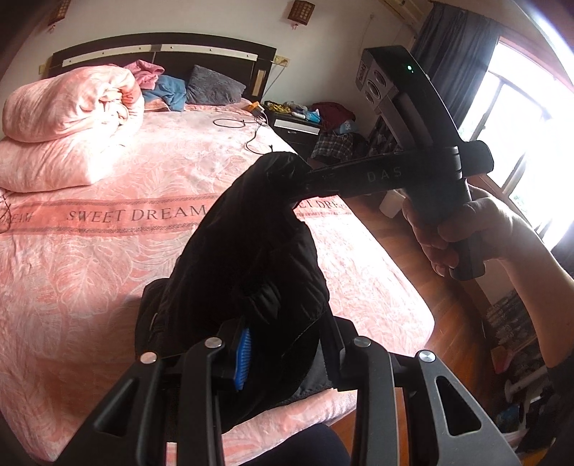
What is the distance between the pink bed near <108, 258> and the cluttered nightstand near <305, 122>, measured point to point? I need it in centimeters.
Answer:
approx 185.2 centimetres
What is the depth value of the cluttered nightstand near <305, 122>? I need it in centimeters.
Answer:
173.4 centimetres from the camera.
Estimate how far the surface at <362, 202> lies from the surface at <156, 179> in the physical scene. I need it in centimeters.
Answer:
About 184.4 centimetres.
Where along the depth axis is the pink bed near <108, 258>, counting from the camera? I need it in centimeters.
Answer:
34.9 centimetres or so.
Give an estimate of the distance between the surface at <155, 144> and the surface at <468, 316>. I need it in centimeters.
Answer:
About 250.5 centimetres, straight-line.
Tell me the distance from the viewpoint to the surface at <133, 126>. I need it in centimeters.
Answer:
About 69.8 centimetres.
